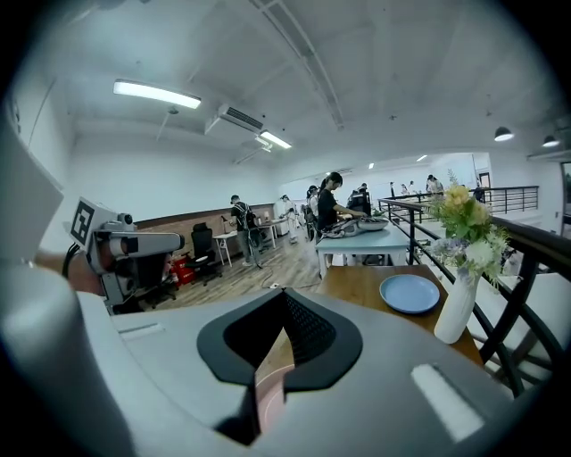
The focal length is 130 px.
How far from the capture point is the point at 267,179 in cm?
522.9

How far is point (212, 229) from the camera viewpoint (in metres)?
3.216

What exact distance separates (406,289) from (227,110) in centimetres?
290.0

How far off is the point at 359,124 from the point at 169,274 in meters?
6.254

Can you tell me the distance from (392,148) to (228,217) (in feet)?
17.247

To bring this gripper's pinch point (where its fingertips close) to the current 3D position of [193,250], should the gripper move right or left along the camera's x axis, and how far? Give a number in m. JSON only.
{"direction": "left", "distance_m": 2.150}

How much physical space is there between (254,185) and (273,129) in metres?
1.955

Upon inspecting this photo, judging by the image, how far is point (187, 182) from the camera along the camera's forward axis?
267.0cm

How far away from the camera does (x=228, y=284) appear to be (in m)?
2.230

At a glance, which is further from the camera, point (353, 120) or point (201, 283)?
point (353, 120)

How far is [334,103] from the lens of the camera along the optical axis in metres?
2.436

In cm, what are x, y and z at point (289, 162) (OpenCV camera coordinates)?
(10.2, -239.4, 504.5)

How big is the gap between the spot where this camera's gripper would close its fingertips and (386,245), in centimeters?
117.6

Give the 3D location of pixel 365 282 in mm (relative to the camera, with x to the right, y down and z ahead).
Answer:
(395, 297, 592)

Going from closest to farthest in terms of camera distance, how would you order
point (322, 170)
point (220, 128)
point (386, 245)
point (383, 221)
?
point (386, 245), point (383, 221), point (220, 128), point (322, 170)

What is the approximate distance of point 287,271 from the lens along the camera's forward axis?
8.080ft

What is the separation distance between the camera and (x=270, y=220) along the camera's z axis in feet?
16.866

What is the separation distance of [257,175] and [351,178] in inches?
135.62

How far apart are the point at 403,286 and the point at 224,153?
456.1 cm

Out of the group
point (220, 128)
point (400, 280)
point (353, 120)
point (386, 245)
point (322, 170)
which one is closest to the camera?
point (400, 280)

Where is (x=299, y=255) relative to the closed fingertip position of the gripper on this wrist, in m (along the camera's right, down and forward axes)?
(0.310, 0.731, 3.117)

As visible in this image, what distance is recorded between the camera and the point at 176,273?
2.219 meters

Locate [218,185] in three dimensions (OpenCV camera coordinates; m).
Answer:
(-1.894, -1.058, 3.407)

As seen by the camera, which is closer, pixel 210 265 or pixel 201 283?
pixel 201 283

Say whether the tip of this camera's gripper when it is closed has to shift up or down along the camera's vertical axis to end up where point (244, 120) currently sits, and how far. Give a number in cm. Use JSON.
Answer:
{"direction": "up", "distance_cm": 195.2}

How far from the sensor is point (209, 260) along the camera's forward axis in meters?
2.455
